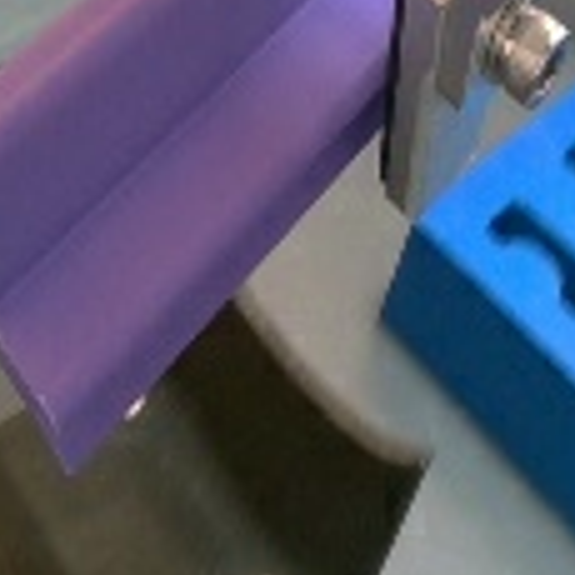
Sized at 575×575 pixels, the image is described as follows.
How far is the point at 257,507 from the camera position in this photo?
290mm

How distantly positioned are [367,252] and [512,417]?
100mm

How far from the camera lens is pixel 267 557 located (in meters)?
0.28

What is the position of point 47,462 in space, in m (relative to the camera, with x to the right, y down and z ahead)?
(-0.084, 0.046, 0.278)

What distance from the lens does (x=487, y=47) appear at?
0.13 m

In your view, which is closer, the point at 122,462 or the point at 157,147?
the point at 157,147

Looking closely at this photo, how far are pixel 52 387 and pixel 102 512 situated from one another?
0.16m

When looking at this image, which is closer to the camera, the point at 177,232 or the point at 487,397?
the point at 177,232

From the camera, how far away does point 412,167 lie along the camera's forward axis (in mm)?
141

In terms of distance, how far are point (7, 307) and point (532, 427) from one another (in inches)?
9.96

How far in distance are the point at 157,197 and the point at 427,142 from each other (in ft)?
0.16

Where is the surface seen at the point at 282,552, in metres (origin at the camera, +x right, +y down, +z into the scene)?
(-0.002, 0.070, 0.283)

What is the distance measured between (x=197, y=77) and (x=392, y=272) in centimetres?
26.3

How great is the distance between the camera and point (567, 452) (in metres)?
0.32

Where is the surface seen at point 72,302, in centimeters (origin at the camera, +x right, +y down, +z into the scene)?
(-3.5, 0.2, 12.8)

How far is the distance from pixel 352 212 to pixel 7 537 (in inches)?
8.91

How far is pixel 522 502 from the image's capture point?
333 mm

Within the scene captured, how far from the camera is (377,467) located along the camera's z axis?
0.24 m

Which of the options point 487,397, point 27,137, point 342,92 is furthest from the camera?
point 487,397

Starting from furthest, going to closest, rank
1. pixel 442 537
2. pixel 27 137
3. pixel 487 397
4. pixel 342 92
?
pixel 487 397, pixel 442 537, pixel 342 92, pixel 27 137

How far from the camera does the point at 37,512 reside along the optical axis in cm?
26.6

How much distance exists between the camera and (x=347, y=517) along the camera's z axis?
0.855ft
